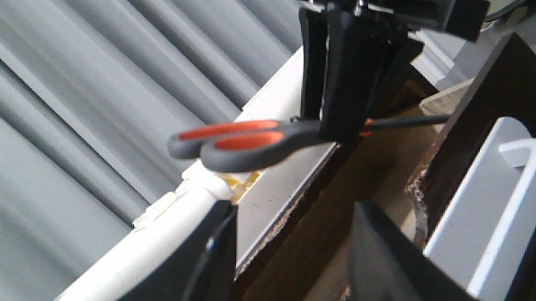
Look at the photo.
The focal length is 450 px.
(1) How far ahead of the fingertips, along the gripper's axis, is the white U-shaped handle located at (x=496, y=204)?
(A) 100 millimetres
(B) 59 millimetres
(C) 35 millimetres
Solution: A
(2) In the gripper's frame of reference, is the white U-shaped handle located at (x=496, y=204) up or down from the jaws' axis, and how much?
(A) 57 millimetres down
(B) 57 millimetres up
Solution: A
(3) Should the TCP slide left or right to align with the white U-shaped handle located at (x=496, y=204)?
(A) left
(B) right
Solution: B
